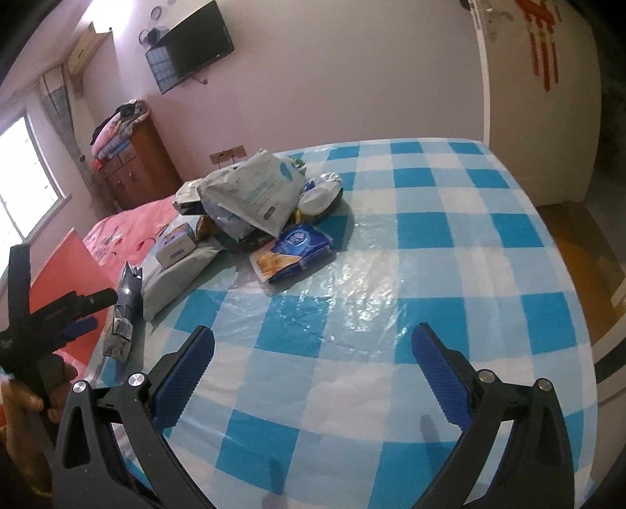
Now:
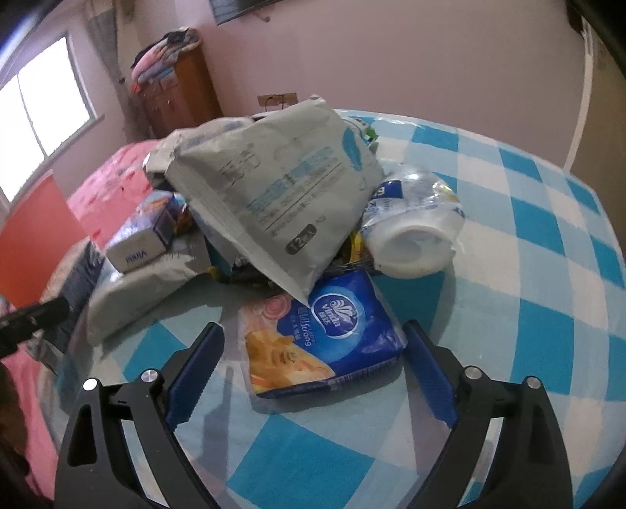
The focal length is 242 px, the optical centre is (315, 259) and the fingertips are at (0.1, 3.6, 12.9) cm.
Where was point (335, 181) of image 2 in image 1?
[280, 188]
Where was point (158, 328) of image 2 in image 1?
[196, 293]
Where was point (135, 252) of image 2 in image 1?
[176, 251]
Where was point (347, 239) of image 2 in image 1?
[292, 213]
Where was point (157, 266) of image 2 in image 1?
[193, 254]
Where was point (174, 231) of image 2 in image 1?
[196, 239]
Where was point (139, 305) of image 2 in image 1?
[182, 282]
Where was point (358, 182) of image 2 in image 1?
[292, 187]
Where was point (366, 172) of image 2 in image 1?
[296, 182]
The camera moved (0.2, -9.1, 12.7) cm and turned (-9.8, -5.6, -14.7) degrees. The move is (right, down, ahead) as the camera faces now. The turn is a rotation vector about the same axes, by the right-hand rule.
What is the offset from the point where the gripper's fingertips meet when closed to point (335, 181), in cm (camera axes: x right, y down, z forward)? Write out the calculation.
Same point in image 1: (280, 188)
Lens distortion: too large to triangulate
Depth ≈ 13.5 cm
Right of the camera ≈ 1.2 cm
Down from the camera ≈ -4.6 cm
Offset = (right, down, depth) - fingertips = (1.2, -4.6, 13.5) - (0.1, 3.6, 12.9) = (1.1, -8.2, 0.6) cm
Between the fingers? no
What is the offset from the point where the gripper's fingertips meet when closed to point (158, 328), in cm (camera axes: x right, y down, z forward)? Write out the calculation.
Same point in image 1: (196, 293)
Lens distortion: too large to triangulate
Depth ≈ 14.6 cm
Right of the camera ≈ -11.6 cm
Down from the camera ≈ 5.1 cm
Offset = (right, down, depth) - fingertips = (-11.6, 5.1, 14.6) - (0.1, 3.6, 12.9) = (-11.7, 1.5, 1.7) cm
Between the fingers? no
